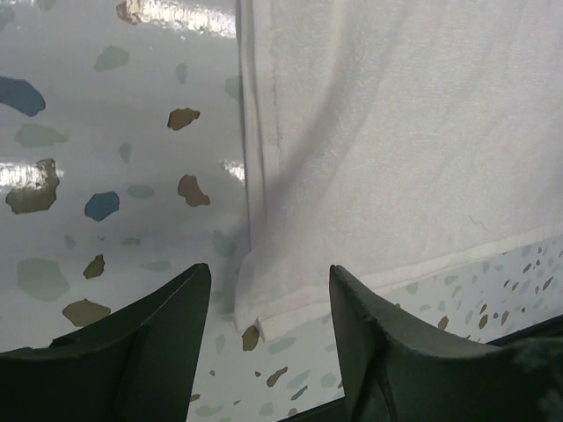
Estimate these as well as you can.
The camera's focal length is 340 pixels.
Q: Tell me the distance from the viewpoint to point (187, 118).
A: About 6.2 inches
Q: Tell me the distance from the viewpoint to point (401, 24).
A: About 7.3 inches
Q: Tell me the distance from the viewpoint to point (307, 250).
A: About 8.5 inches
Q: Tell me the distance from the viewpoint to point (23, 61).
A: About 4.9 inches
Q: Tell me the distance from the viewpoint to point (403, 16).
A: About 7.3 inches
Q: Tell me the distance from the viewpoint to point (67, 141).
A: About 5.5 inches
